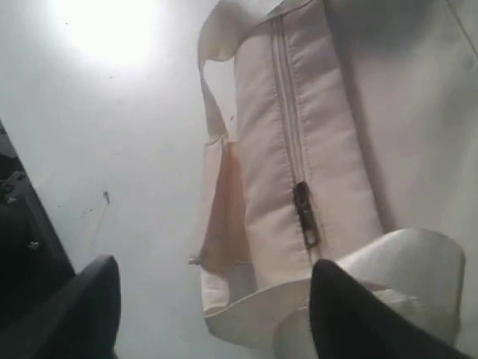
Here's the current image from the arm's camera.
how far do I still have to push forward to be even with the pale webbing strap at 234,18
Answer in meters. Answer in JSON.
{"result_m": 0.220}

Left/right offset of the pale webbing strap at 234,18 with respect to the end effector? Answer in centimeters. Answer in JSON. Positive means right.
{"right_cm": 1.8}

